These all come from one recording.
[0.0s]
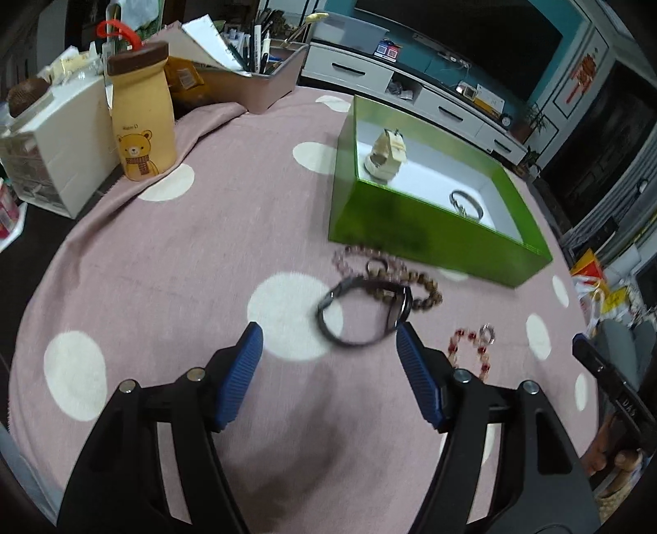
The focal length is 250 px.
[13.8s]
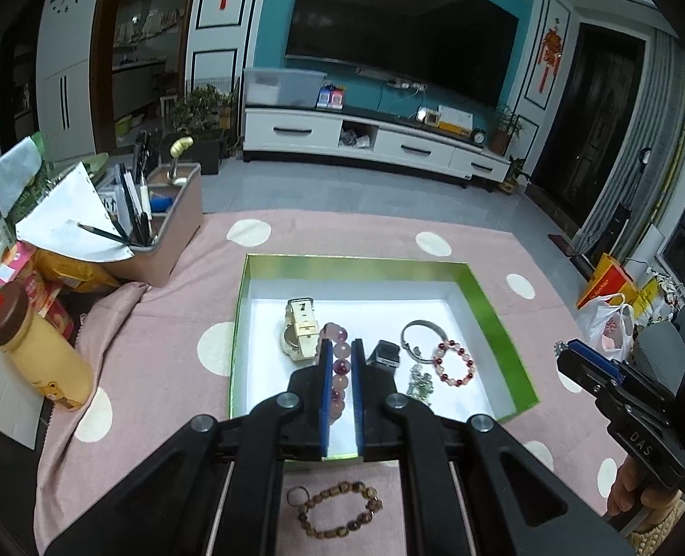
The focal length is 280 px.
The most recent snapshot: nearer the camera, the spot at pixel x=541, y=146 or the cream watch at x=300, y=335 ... The cream watch at x=300, y=335.
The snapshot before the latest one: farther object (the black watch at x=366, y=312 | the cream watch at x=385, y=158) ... The cream watch.
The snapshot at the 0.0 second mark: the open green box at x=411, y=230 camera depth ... 21 cm.
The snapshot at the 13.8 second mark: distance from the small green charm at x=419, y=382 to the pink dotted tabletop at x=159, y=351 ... 29 cm.
